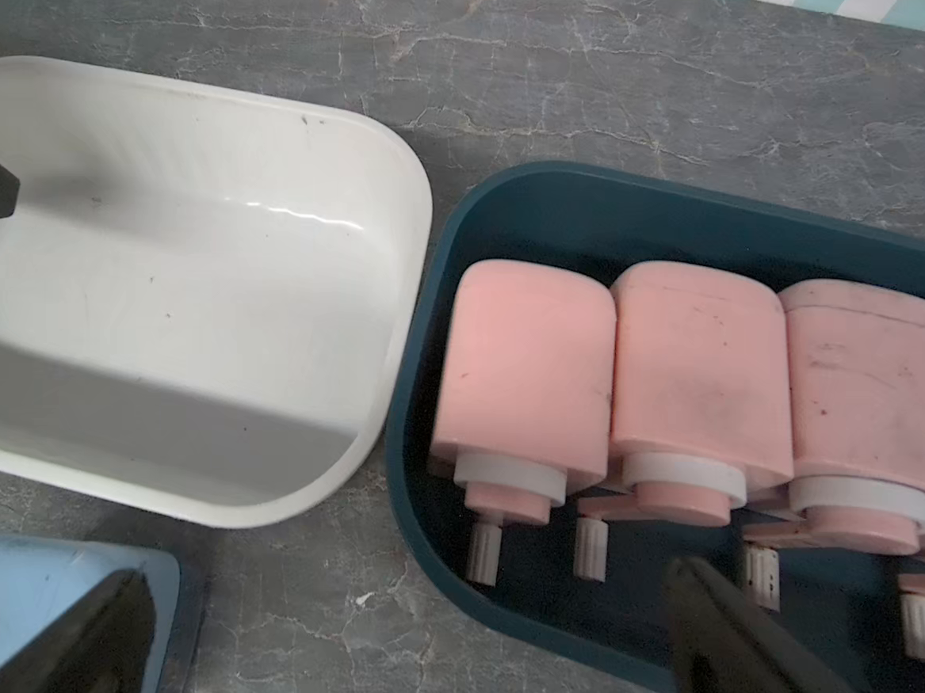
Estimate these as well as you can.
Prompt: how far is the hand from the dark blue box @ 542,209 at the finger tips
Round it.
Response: 7 inches

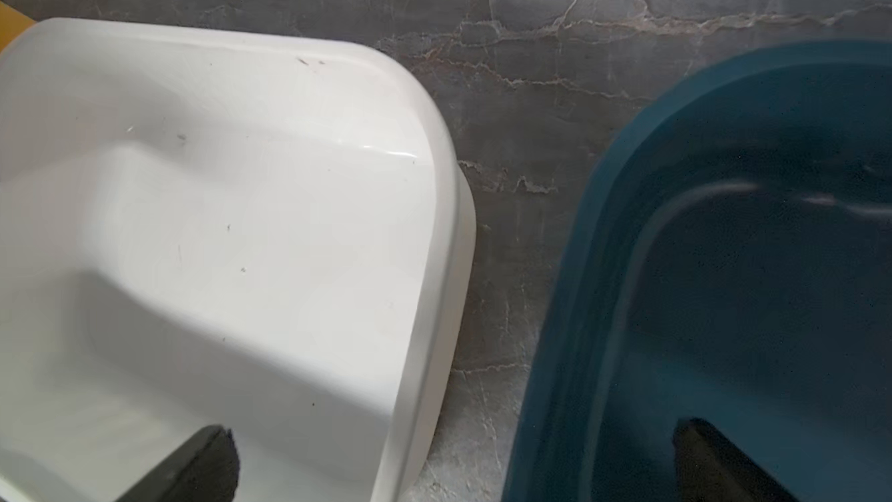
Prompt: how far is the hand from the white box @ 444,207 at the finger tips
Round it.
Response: 2 inches

